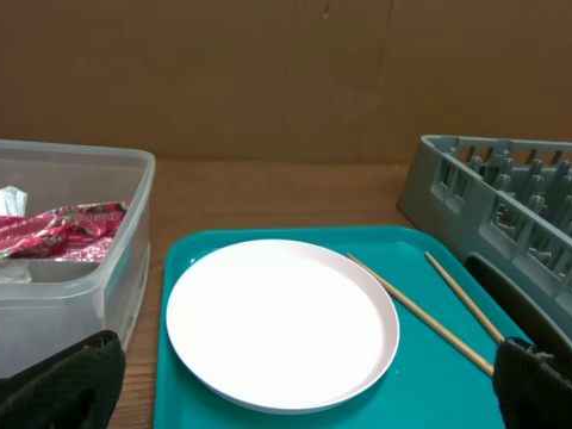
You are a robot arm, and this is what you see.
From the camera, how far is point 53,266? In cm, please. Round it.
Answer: About 32 cm from the camera.
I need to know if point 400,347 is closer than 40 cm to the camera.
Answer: Yep.
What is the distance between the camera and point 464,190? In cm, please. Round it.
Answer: About 43 cm.
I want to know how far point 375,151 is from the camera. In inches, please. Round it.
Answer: The camera is 26 in from point 375,151.
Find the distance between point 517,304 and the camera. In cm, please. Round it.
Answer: Roughly 35 cm from the viewpoint.
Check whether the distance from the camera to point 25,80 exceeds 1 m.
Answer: Nope.
